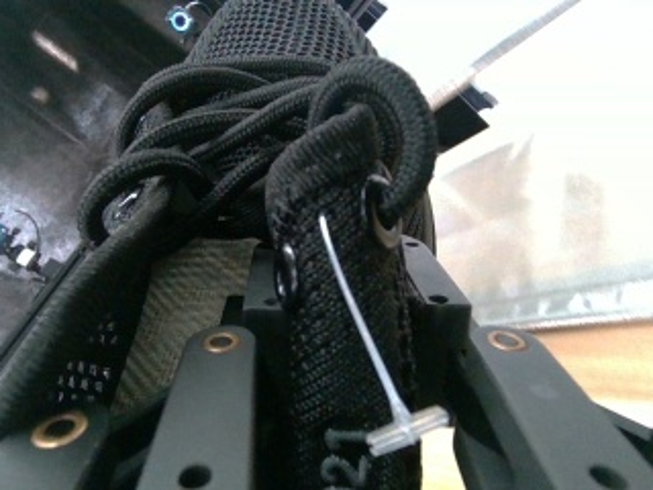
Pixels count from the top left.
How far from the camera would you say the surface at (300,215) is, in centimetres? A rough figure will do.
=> 7
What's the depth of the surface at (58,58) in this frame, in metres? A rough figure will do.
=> 1.22
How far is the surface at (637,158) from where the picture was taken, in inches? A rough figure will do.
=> 14
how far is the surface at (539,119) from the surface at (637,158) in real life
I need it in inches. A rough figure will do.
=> 6
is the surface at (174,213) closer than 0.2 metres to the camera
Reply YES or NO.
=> YES.
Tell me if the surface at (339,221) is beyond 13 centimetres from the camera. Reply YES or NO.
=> NO.
